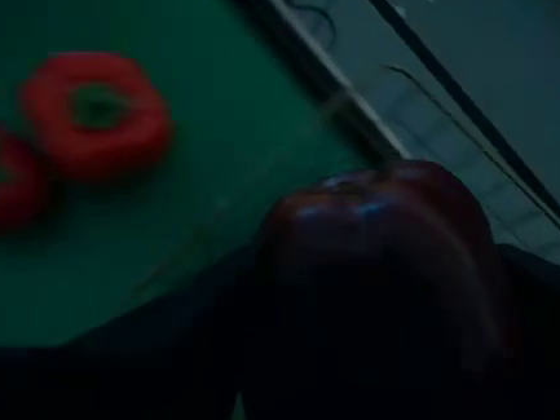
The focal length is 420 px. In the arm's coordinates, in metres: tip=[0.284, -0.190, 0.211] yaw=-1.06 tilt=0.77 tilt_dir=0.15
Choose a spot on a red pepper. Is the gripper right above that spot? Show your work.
Red pepper: at (92, 101)
Spot straight below the gripper: (380, 260)
Offset right in the image: about -0.114 m
Offset up in the image: about 0.110 m
Image right, in the arm's axes = (cos(yaw), sin(yaw)) = (cos(-1.06), sin(-1.06)) = (0.489, -0.872)
Image up, in the arm's axes = (-sin(yaw), cos(yaw)) = (0.872, 0.489)
Move = offset right * image right + offset up * image up = -0.114 * (0.489, -0.872) + 0.110 * (0.872, 0.489) = (0.040, 0.153) m
Target = tip + move = (0.284, -0.190) + (0.040, 0.153) = (0.324, -0.037) m
Distance to move = sqrt(0.040^2 + 0.153^2) = 0.158 m
Lined up (within 0.02 m)? 0.158 >= 0.02, so no
